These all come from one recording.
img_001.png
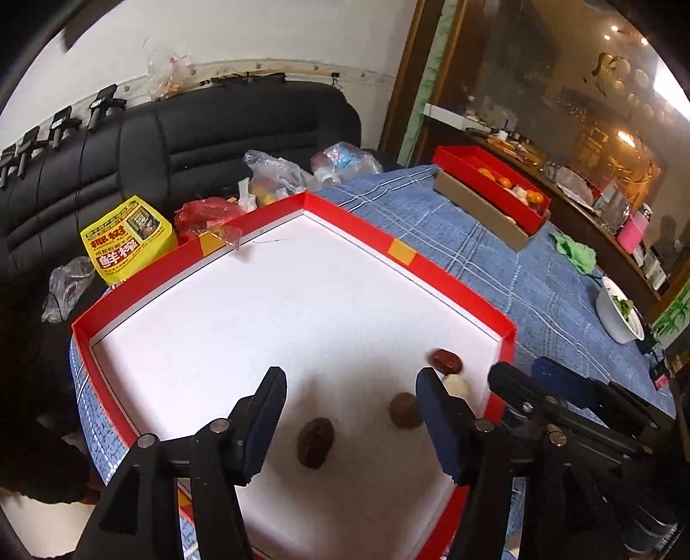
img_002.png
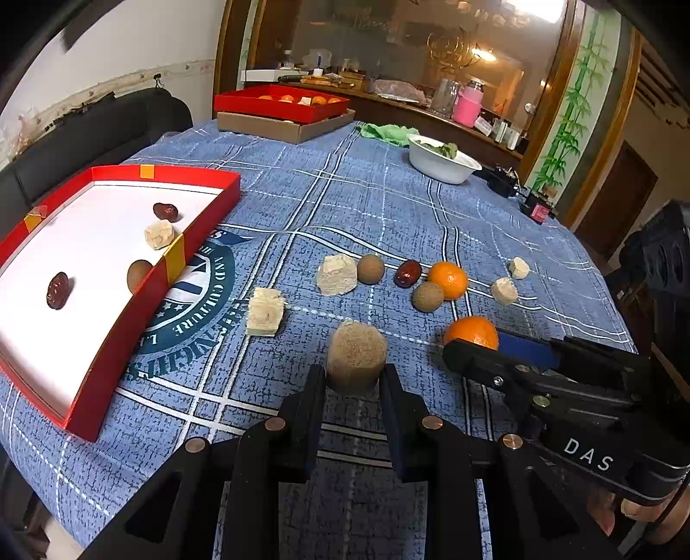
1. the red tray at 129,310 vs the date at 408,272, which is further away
date
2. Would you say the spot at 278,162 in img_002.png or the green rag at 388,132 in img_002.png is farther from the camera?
green rag at 388,132 in img_002.png
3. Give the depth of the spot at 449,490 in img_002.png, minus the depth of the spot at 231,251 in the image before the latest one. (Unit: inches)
-7
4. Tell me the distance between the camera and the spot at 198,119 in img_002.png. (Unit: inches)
41
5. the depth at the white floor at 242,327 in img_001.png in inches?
7
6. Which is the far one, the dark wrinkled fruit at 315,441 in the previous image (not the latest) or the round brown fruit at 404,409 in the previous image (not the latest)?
round brown fruit
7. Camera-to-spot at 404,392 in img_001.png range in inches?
7
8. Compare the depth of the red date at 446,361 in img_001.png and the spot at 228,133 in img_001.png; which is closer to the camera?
red date at 446,361 in img_001.png
